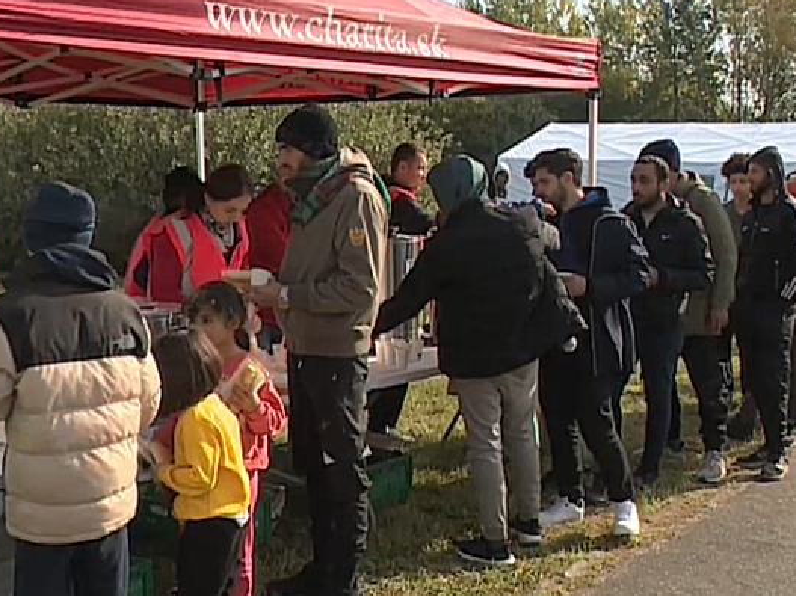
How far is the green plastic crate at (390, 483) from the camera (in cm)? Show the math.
Edge pixels: (391, 453), (391, 507)
Actual span ≈ 26.1 cm
Apparent span = 507 - 453 = 54 px
Focal length ≈ 1140 px
Distance = focal length × actual span / apparent span = 1140 × 26.1 / 54 = 551.0 cm
